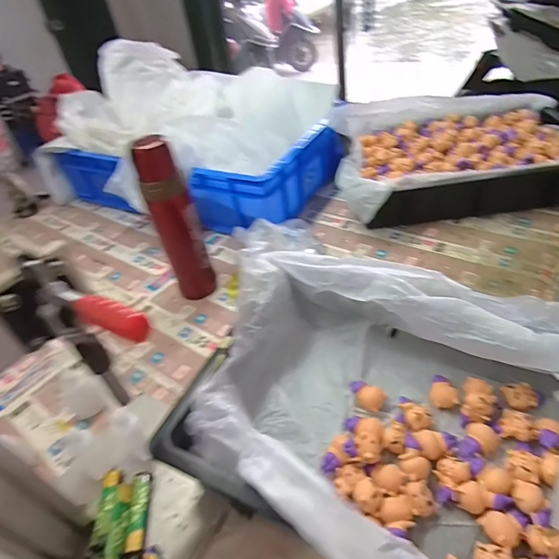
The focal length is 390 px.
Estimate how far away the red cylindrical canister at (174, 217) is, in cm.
63.5
